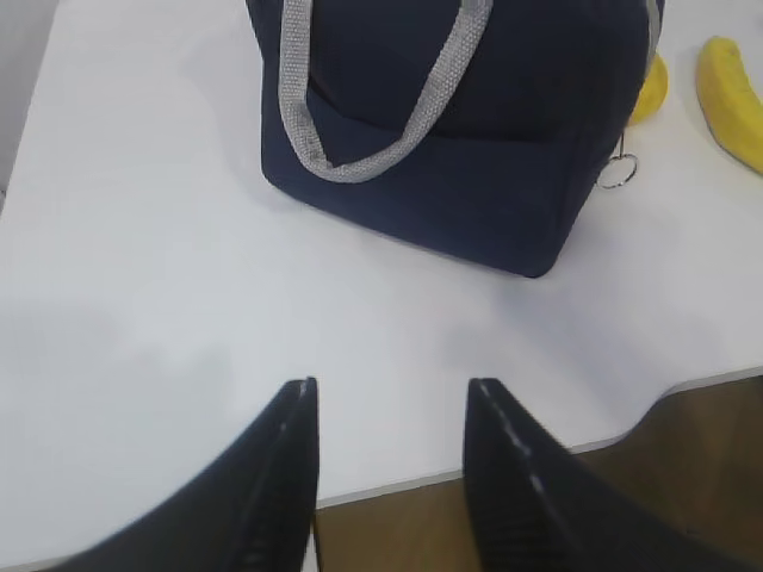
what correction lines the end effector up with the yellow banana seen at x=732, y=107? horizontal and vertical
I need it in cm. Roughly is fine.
Needs 25cm right and 3cm up to point at the yellow banana seen at x=732, y=107.
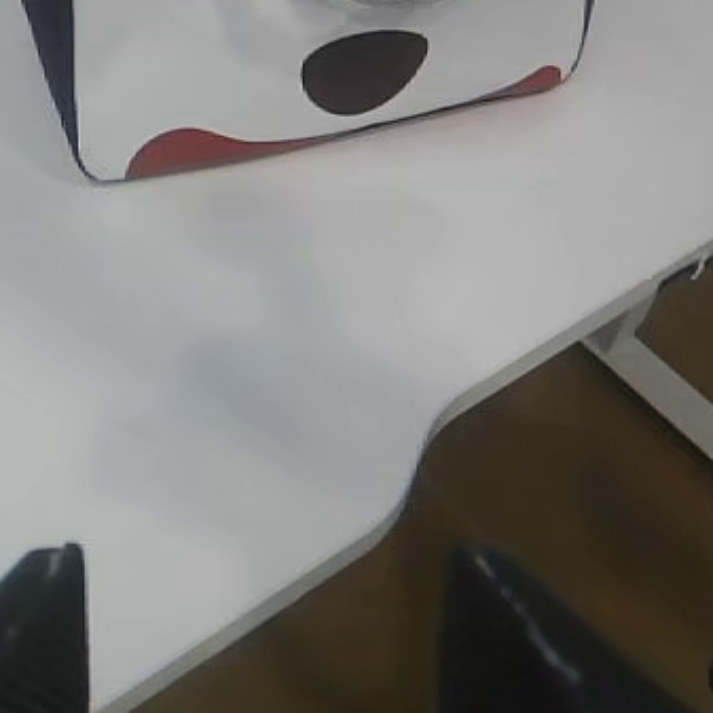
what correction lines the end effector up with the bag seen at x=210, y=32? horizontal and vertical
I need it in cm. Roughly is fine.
Needs 2cm left and 4cm up to point at the bag seen at x=210, y=32.
